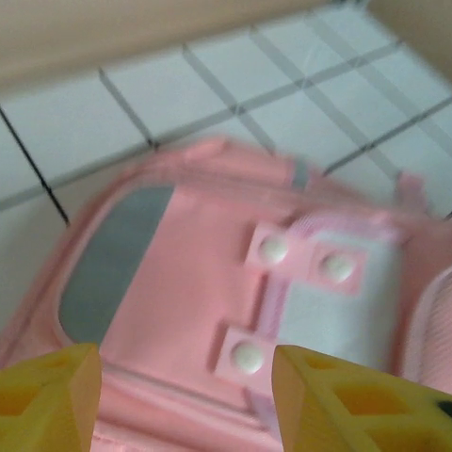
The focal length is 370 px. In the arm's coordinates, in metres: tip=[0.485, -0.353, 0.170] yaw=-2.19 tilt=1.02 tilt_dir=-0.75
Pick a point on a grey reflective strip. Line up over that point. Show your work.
Grey reflective strip: at (104, 270)
Spot straight below the gripper: (142, 403)
Error right in the image ≈ -0.023 m
Error up in the image ≈ 0.063 m
Image right, in the arm's axes = (cos(yaw), sin(yaw)) = (cos(-2.19), sin(-2.19)) = (-0.580, -0.814)
Image up, in the arm's axes = (-sin(yaw), cos(yaw)) = (0.814, -0.580)
Move = error right × image right + error up × image up = -0.023 × (-0.580, -0.814) + 0.063 × (0.814, -0.580) = (0.065, -0.018) m
Target = tip + move = (0.485, -0.353) + (0.065, -0.018) = (0.550, -0.371) m
Distance to move = √(0.065² + (-0.018)²) = 0.067 m
Lined up already (within 0.02 m)? 0.067 ≥ 0.02, so no
